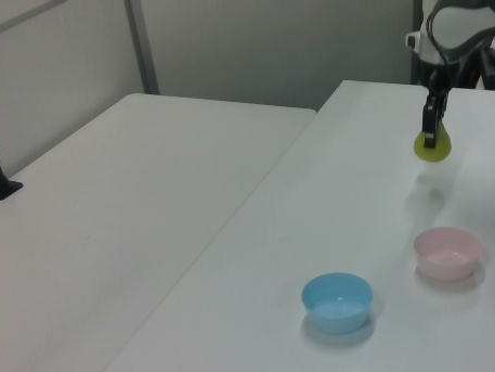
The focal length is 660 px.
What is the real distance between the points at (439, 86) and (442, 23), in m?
0.197
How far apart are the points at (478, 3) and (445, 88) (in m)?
0.239
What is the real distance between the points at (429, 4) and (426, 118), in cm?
21.3
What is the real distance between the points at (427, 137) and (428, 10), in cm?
25.3
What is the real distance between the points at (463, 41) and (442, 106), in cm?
23.2
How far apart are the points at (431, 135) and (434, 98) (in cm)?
7.9
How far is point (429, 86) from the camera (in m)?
1.294
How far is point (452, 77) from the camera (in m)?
1.281
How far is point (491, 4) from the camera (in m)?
1.046
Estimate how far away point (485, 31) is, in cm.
107.0
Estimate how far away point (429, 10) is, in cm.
120.6
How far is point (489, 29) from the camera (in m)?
1.065
